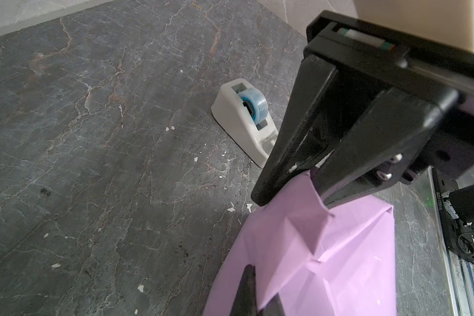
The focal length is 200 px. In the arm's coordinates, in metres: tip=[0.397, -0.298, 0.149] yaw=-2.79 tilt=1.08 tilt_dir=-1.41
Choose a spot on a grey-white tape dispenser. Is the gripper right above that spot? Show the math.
Grey-white tape dispenser: at (244, 118)
Going straight down, the gripper lands at: (256, 279)
Offset right in the picture ≈ 0.015 m (as if seen from straight overhead; perspective puts the point's pixel left of the landing spot)
Offset up in the picture ≈ 0.186 m
Picture right, in the arm's axes = (cos(yaw), sin(yaw)) = (cos(-2.79), sin(-2.79)) = (-0.939, -0.344)
Picture up, in the arm's axes = (-sin(yaw), cos(yaw)) = (0.344, -0.939)
Move = offset right × picture right + offset up × picture up = 0.015 × (-0.939, -0.344) + 0.186 × (0.344, -0.939) = (0.050, -0.180) m
Goal = tip + move = (0.397, -0.298) + (0.050, -0.180) = (0.447, -0.478) m
Length of the move = √(0.050² + (-0.180)²) = 0.187 m
Lined up (within 0.02 m)? 0.187 ≥ 0.02, so no
